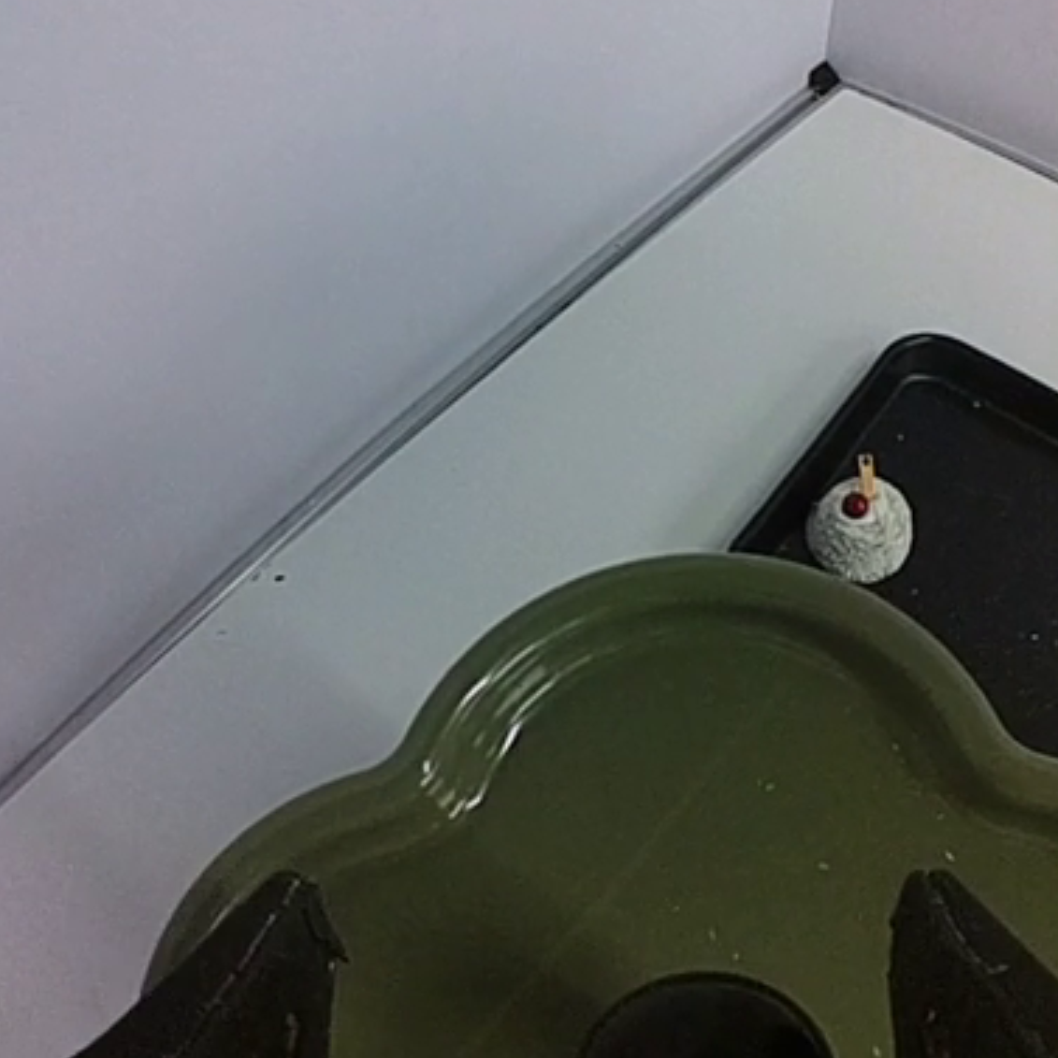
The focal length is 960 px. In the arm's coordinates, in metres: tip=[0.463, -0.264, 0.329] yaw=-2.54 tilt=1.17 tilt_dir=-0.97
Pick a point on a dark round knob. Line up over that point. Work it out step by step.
Dark round knob: pixel (697, 1045)
Going straight down, the gripper lands at: (618, 1007)
Gap right in the image ≈ 0.008 m
Gap up in the image ≈ -0.014 m
Image right, in the arm's axes = (cos(yaw), sin(yaw)) = (cos(-2.54), sin(-2.54)) = (-0.824, -0.566)
Image up, in the arm's axes = (-sin(yaw), cos(yaw)) = (0.566, -0.824)
Move = gap right * image right + gap up * image up = 0.008 * (-0.824, -0.566) + (-0.014) * (0.566, -0.824) = (-0.015, 0.007) m
Target = tip + move = (0.463, -0.264) + (-0.015, 0.007) = (0.448, -0.257) m
Length of the move = sqrt((-0.015)^2 + 0.007^2) = 0.017 m
Lined up before the move (within 0.02 m)? 0.017 < 0.02, so yes
